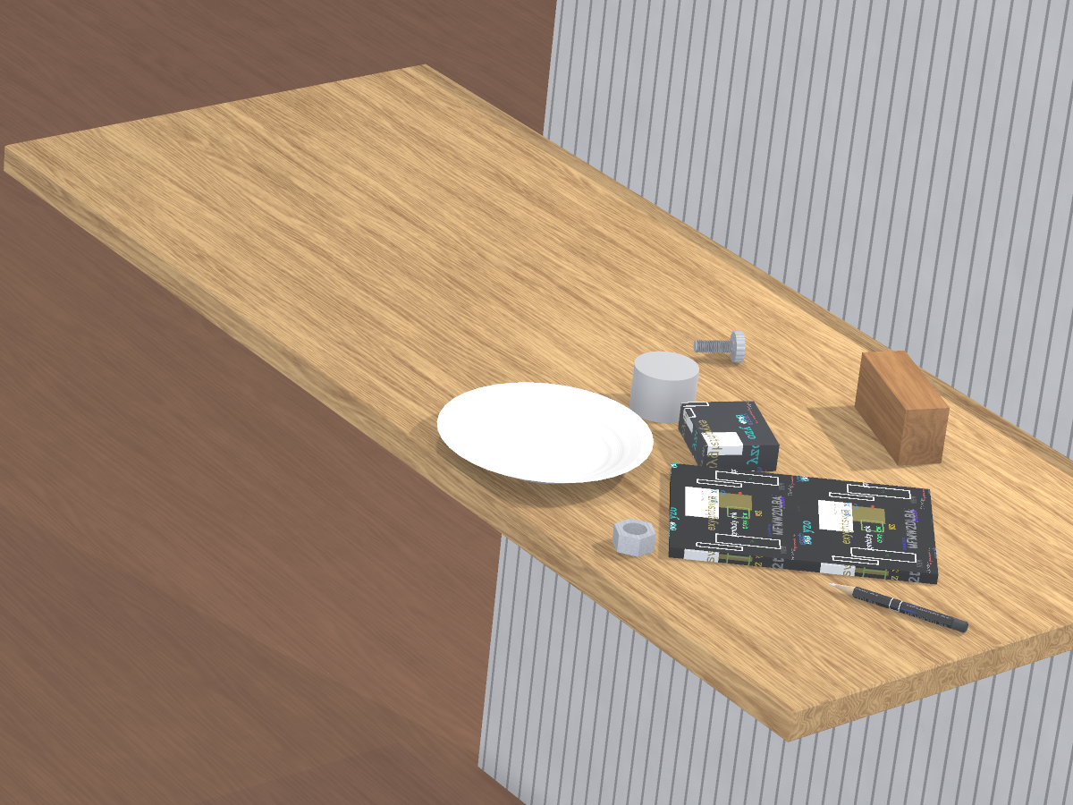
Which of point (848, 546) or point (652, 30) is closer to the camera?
point (848, 546)

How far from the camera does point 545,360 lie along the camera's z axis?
3879 mm

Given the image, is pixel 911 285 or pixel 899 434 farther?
pixel 911 285

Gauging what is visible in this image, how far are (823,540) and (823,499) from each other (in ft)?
0.245

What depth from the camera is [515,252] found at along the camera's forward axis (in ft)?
13.390

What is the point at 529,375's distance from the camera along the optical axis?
151.48 inches

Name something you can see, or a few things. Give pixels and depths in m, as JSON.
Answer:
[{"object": "box", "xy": [729, 436], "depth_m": 3.716}, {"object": "plate", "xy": [544, 433], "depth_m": 3.739}]

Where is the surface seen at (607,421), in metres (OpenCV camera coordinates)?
(0.063, 0.017, 3.752)

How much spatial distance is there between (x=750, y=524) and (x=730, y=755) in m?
1.029

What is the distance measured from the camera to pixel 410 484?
5.624m

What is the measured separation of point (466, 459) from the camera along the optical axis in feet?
11.952

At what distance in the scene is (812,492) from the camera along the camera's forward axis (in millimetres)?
3675

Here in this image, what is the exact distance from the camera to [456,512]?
556.4cm

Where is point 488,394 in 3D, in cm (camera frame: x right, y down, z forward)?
(-4.2, -0.8, 376.5)

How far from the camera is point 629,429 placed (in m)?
3.735

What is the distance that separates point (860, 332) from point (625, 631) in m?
0.812

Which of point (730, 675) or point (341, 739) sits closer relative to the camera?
point (730, 675)

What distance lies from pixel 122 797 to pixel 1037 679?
3.965 feet
